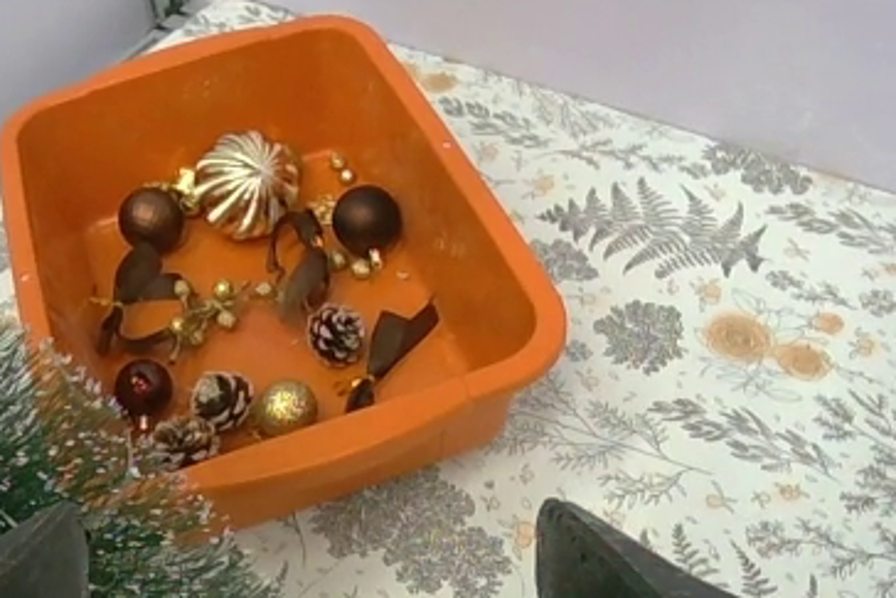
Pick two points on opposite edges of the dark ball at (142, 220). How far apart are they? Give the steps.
Actual span ≈ 4.6 cm
Endpoints: (119, 220), (183, 220)
Apparent span = 183 - 119 = 64 px
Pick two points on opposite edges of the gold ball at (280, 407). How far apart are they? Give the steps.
Actual span ≈ 3.7 cm
Endpoints: (254, 415), (313, 399)
Apparent span = √((313 - 254)² + (415 - 399)²) = 61 px
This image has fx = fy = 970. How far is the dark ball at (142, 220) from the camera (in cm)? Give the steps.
Distance = focal length · actual span / apparent span = 970 · 4.6 / 64 = 69.7 cm
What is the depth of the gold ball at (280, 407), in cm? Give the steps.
Distance = focal length · actual span / apparent span = 970 · 3.7 / 61 = 58.8 cm
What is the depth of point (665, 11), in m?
0.689
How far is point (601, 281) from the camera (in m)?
0.662
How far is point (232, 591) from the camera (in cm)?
31.1
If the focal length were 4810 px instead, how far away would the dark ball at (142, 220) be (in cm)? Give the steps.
Distance = focal length · actual span / apparent span = 4810 · 4.6 / 64 = 345.7 cm
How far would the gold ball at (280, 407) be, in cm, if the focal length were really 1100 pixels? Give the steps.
Distance = focal length · actual span / apparent span = 1100 · 3.7 / 61 = 66.7 cm
